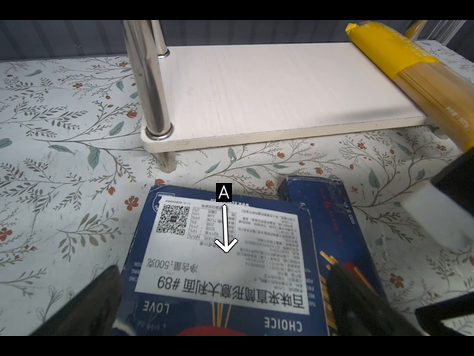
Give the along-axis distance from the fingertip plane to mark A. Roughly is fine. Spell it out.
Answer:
forty-seven millimetres
